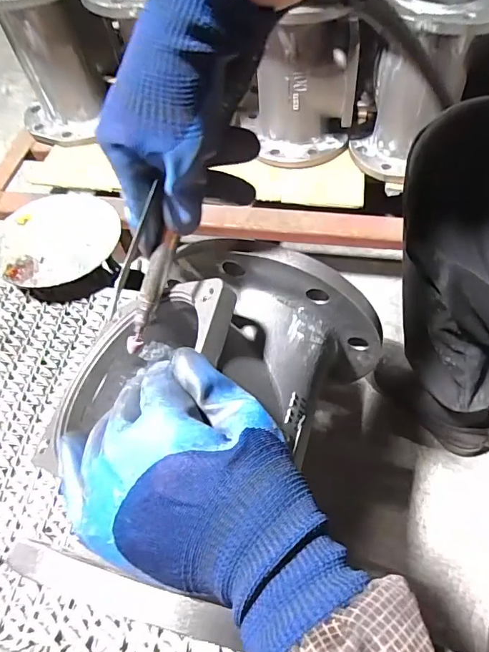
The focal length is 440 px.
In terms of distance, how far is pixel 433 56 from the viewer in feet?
2.051

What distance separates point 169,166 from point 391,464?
53.6cm

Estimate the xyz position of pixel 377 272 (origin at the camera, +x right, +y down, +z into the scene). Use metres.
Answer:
(0.265, -0.105, 0.849)

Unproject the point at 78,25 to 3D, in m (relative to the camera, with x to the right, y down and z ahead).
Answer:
(-0.300, -0.548, 0.842)

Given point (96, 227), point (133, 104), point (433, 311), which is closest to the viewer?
point (133, 104)

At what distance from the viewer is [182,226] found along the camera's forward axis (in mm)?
303

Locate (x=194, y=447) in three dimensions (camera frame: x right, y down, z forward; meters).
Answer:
(-0.022, 0.055, 0.198)

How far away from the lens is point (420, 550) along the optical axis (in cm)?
56.5

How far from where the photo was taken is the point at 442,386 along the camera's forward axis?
53.1 cm

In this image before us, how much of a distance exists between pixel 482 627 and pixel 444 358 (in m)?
0.340

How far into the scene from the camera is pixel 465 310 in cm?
41.0

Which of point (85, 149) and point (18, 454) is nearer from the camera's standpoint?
point (18, 454)

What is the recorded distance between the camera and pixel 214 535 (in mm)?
192

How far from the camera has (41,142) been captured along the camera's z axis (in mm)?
894

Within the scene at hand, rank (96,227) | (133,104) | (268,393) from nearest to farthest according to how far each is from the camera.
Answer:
1. (133,104)
2. (268,393)
3. (96,227)

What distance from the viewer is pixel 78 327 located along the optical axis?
0.577 metres

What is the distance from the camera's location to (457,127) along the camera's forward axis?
363 mm

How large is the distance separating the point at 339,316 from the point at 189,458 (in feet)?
0.652

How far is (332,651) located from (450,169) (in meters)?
0.373

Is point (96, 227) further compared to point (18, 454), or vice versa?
point (96, 227)

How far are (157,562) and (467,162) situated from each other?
1.255 ft

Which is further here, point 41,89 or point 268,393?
point 41,89

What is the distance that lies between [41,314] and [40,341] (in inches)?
1.64
